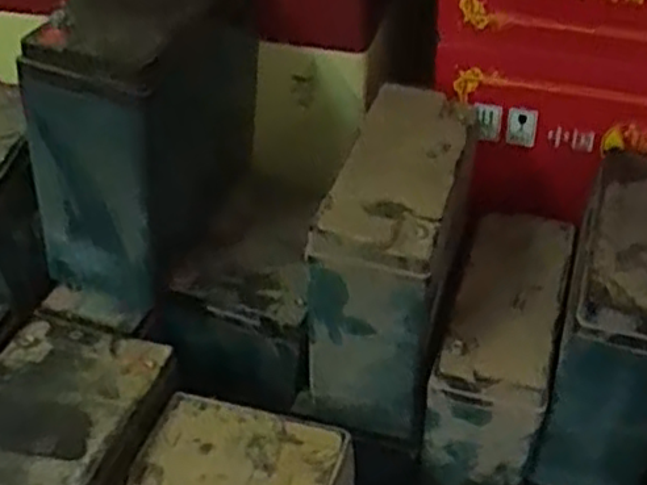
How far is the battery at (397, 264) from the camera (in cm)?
57.0
